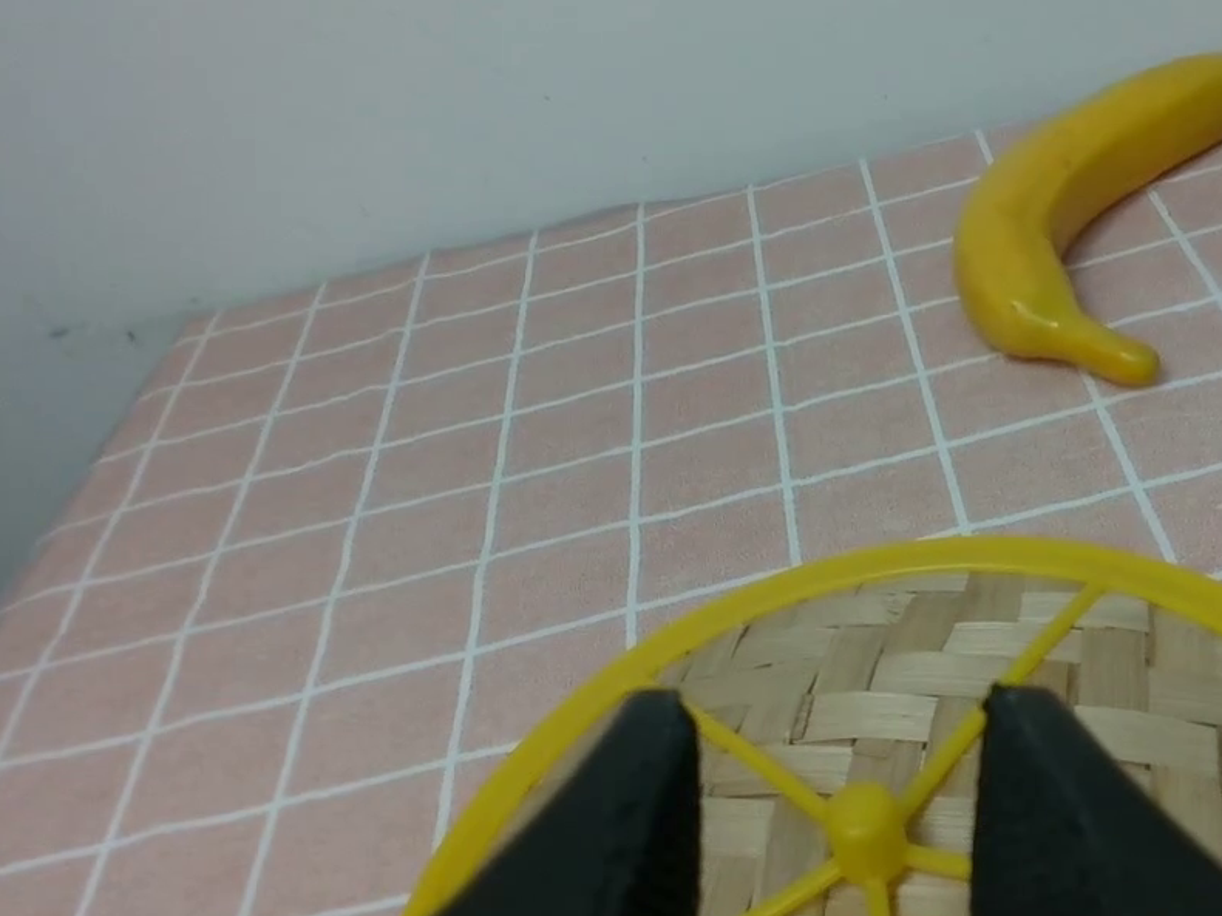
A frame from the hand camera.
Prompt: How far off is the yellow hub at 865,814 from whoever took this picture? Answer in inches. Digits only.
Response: 10.2

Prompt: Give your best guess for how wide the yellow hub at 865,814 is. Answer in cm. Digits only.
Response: 1.5

